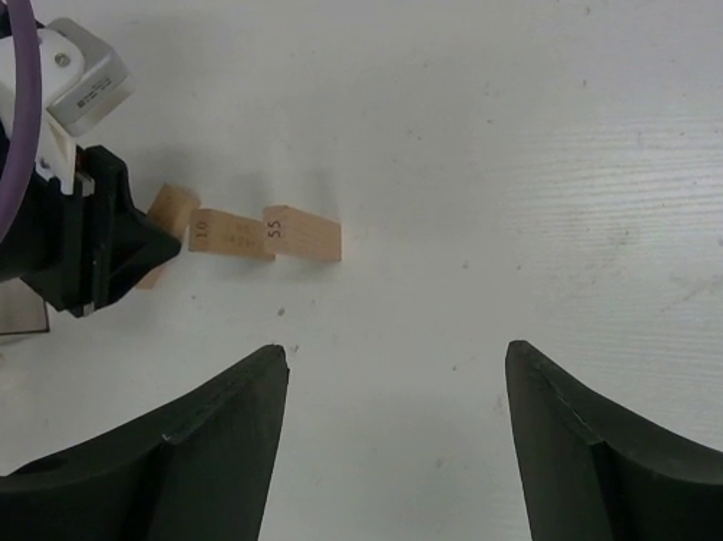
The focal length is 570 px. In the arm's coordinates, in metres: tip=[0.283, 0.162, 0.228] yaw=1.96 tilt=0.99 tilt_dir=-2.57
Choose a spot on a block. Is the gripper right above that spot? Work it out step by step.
Block: pixel (295, 232)
Going straight down, the gripper lands at: (501, 343)
Gap right in the image ≈ -0.103 m
Gap up in the image ≈ 0.062 m
Image right, in the arm's axes = (cos(yaw), sin(yaw)) = (cos(1.96), sin(1.96)) = (-0.379, 0.925)
Image up, in the arm's axes = (-sin(yaw), cos(yaw)) = (-0.925, -0.379)
Move = gap right * image right + gap up * image up = -0.103 * (-0.379, 0.925) + 0.062 * (-0.925, -0.379) = (-0.018, -0.119) m
Target = tip + move = (0.283, 0.162) + (-0.018, -0.119) = (0.265, 0.043) m
Distance to move = sqrt((-0.018)^2 + (-0.119)^2) = 0.120 m
Lined up (within 0.02 m)? 0.120 >= 0.02, so no
